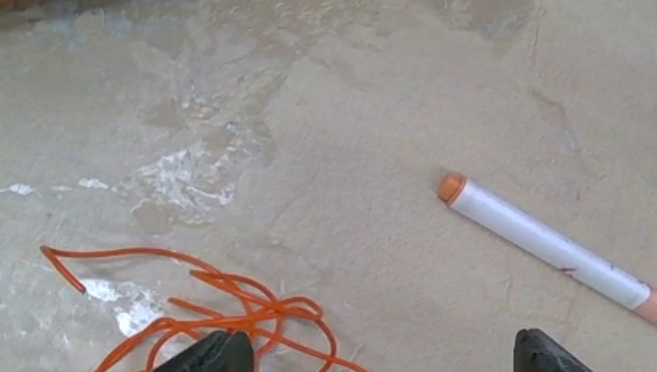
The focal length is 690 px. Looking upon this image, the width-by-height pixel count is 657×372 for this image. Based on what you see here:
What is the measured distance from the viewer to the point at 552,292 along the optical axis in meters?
0.26

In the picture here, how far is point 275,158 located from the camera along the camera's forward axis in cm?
25.8

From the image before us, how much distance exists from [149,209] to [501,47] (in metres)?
0.15

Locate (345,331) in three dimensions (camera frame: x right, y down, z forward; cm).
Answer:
(0.7, 5.3, 24.7)

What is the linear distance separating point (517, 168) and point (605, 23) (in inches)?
3.16

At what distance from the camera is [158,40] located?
26.1 cm

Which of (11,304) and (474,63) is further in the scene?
(474,63)

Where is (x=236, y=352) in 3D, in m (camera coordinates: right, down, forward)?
(-0.018, 0.032, 0.136)

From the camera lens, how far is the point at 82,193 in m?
0.25

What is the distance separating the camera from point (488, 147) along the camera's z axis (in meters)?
0.27

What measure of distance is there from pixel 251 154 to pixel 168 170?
0.03 metres

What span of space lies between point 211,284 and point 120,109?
0.07 metres

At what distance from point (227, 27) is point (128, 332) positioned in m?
0.12

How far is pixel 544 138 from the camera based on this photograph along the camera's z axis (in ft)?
0.90

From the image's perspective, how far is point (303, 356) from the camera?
24.3cm

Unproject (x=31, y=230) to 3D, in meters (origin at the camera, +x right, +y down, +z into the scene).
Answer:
(-0.098, 0.015, 0.241)

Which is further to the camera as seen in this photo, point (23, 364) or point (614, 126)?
point (614, 126)

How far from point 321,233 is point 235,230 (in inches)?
1.21

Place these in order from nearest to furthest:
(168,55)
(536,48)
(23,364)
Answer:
1. (23,364)
2. (168,55)
3. (536,48)

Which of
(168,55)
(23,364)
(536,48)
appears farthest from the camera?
(536,48)

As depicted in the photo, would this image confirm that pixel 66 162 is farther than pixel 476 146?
No

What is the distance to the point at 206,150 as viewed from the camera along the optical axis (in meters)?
0.26

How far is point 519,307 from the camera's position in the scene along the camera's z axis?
10.12 inches
